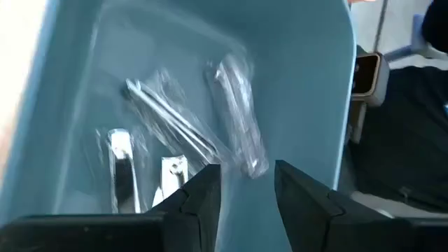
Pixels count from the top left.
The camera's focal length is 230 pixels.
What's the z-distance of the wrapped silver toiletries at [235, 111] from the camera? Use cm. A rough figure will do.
17 centimeters.
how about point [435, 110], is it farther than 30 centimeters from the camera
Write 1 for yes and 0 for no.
1
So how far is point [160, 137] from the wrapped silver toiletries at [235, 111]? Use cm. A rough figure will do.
6 centimeters.
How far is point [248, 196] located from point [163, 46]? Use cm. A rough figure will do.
12 centimeters.
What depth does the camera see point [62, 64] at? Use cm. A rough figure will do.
10 centimeters.
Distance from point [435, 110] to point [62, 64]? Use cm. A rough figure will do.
61 centimeters.
